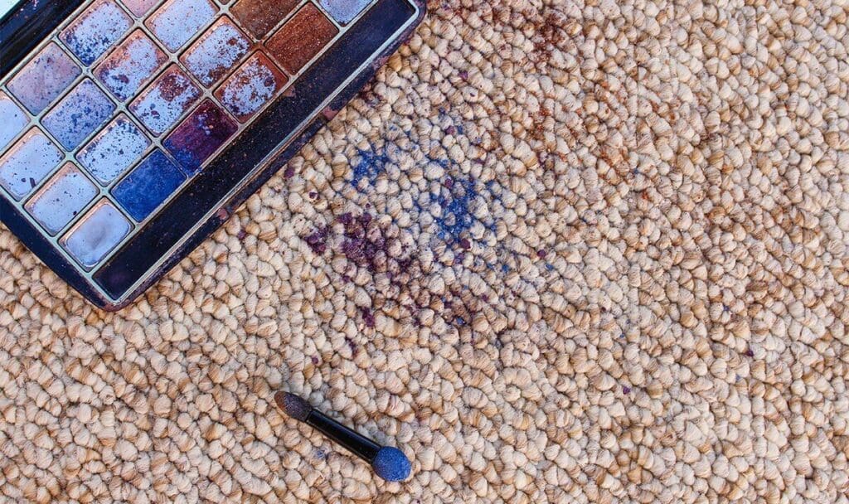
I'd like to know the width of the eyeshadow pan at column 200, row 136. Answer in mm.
14 mm

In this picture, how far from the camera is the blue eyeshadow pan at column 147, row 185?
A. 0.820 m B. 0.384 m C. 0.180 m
B

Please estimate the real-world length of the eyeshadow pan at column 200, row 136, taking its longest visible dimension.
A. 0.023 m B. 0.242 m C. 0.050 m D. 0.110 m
A

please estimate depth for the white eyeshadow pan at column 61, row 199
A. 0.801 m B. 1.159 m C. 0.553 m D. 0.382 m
D

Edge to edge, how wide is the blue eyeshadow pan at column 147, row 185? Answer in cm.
1.4 cm

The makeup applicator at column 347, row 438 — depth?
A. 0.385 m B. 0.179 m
A

